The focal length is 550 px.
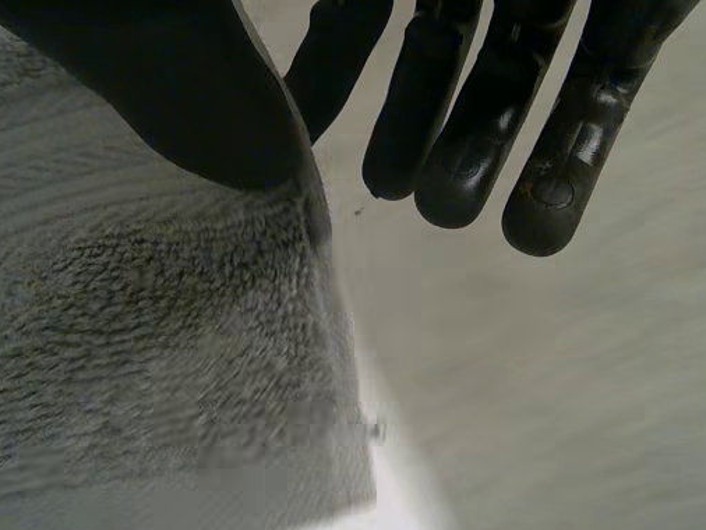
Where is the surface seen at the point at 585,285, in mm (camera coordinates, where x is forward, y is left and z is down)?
(518, -222, 19)

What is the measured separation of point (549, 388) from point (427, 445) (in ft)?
0.487

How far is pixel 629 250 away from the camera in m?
0.498

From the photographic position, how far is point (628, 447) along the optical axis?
53.4cm

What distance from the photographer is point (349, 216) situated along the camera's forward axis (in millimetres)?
586

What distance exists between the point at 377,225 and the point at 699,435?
1.212 feet

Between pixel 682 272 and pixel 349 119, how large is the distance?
0.351 m

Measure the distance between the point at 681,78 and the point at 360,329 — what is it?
1.282 ft

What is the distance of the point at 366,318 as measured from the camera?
0.603 m

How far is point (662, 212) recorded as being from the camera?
0.483m

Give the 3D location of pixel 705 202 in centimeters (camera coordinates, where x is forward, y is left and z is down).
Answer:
(46.9, -31.1, -5.5)

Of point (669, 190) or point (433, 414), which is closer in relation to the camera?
point (669, 190)

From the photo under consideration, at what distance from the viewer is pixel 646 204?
0.486 m

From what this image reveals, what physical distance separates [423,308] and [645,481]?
0.274 m

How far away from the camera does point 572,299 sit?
525 millimetres

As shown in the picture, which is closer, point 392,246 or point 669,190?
point 669,190

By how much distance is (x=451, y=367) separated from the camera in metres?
0.581

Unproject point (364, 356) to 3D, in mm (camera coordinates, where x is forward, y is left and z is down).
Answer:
(585, -13, 96)

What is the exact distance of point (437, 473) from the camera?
2.005ft

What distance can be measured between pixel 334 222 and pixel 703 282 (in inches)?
14.17
